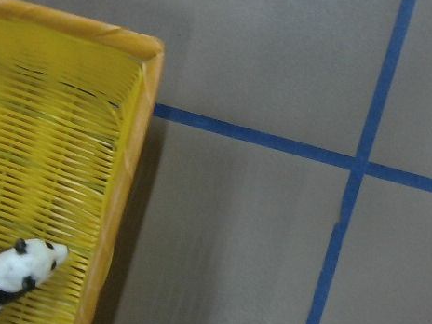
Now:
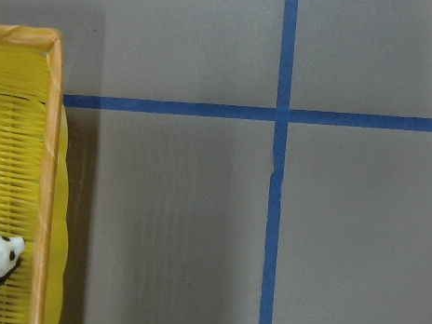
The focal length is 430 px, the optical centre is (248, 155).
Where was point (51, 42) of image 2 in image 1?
[153, 53]
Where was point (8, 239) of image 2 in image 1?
[52, 246]
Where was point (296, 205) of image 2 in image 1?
[354, 261]
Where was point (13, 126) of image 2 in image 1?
[73, 120]
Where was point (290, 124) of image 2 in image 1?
[365, 176]
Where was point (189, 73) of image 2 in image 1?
[271, 101]
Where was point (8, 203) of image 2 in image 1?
[51, 201]
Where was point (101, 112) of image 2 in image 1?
[168, 123]
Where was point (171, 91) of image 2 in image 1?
[248, 117]
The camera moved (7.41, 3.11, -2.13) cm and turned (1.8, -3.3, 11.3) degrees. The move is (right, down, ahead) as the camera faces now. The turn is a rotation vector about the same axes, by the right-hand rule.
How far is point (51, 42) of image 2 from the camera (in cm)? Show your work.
Match in image 1: (153, 53)
Lens distortion: small
With the camera's turn undone = (153, 53) rotated by (-1.8, 3.3, -11.3) degrees = (163, 86)
Parallax in x = 163 - 51 = 112 px
Pixels from centre = 163 - 248 = -85 px
Depth = (focal length * move right - pixels from centre * move ahead) / parallax = (430 * 7.41 - (-85) * (-2.13)) / 112 = (3186.3 - 181.05) / 112 = 3005.25 / 112 = 26.8 cm
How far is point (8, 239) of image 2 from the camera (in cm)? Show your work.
Match in image 1: (52, 246)
Lens distortion: small
With the camera's turn undone = (52, 246) rotated by (-1.8, 3.3, -11.3) degrees = (102, 292)
Parallax in x = 102 - 8 = 94 px
Pixels from centre = 102 - 248 = -146 px
Depth = (focal length * move right - pixels from centre * move ahead) / parallax = (430 * 7.41 - (-146) * (-2.13)) / 94 = (3186.3 - 310.98) / 94 = 2875.32 / 94 = 30.6 cm
